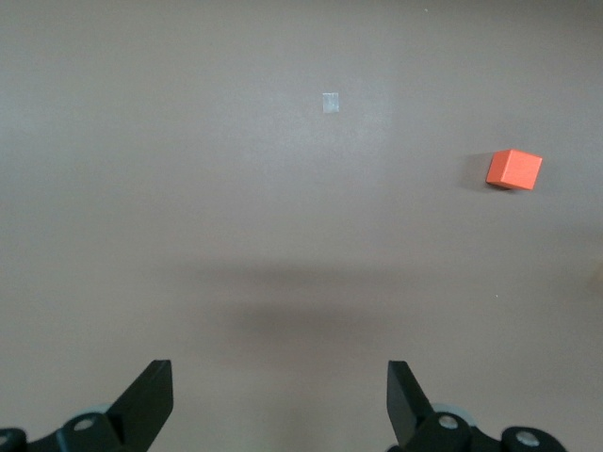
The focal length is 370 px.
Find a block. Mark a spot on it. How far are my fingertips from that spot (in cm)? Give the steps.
Where the fingertips would meet: pixel (281, 368), depth ≈ 16.4 cm
Block: pixel (513, 169), depth ≈ 52.9 cm
Forward = object depth − fingertip depth = 52.9 − 16.4 = 36.5 cm
Right of the fingertips ≈ 31.6 cm
Down from the fingertips ≈ -15.2 cm
Total distance = √(forward² + right² + down²) = √(36.5² + 31.6² + (-15.2)²) = 50.6 cm
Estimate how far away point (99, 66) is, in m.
0.554
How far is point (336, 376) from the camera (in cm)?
61.7
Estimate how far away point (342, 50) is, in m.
0.548
